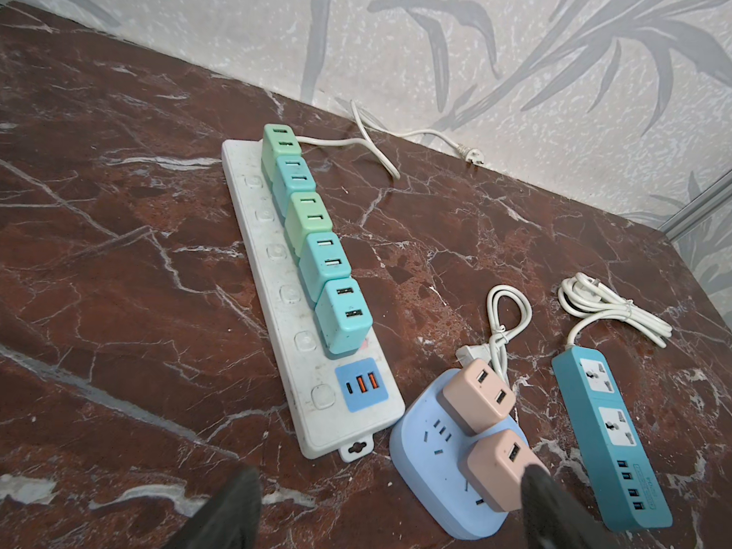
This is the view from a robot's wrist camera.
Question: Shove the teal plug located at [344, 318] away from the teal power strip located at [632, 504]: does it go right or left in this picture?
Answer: left

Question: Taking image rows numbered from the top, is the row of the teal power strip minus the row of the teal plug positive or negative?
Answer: positive

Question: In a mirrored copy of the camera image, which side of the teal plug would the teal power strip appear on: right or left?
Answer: left

